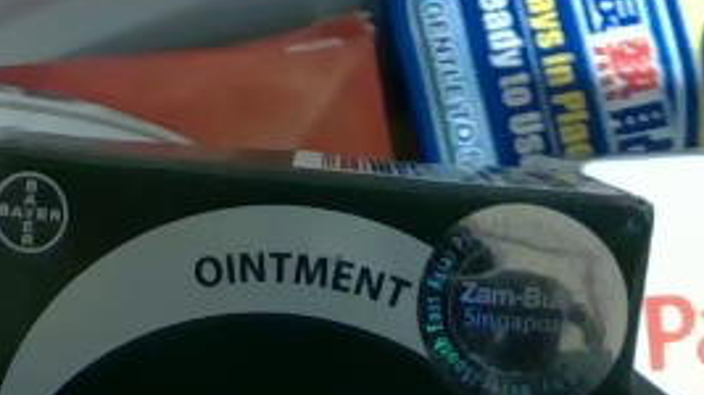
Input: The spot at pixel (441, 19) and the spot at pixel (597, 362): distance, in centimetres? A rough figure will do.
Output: approx 8 cm
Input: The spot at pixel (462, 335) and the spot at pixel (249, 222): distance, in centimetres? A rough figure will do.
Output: approx 2 cm
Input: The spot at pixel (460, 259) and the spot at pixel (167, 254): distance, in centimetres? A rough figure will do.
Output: approx 3 cm
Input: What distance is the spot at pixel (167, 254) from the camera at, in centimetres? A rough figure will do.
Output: Depth: 8 cm.
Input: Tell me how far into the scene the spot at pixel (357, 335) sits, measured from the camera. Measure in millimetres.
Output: It's about 79 mm away.
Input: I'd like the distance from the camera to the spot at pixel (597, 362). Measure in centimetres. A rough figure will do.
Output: It's roughly 8 cm from the lens.
